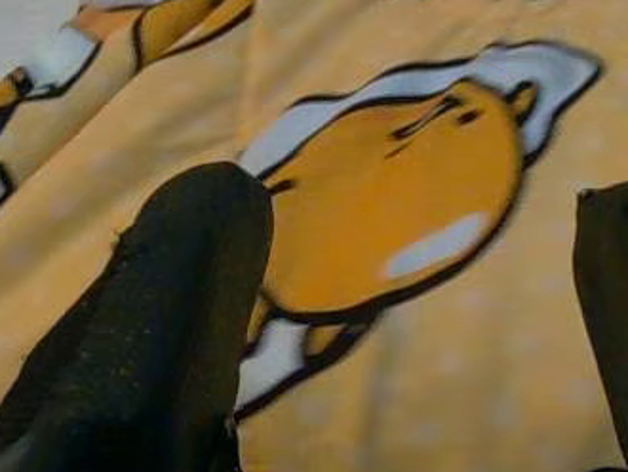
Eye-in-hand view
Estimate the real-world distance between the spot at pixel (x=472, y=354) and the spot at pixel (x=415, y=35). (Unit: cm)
20.3
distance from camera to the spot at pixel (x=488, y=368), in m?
0.301
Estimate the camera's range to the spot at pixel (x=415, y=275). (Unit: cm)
32.2
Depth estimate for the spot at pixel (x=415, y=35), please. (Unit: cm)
43.1
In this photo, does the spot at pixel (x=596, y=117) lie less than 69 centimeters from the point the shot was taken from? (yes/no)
Yes
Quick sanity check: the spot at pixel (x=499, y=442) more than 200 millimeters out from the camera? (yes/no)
Yes
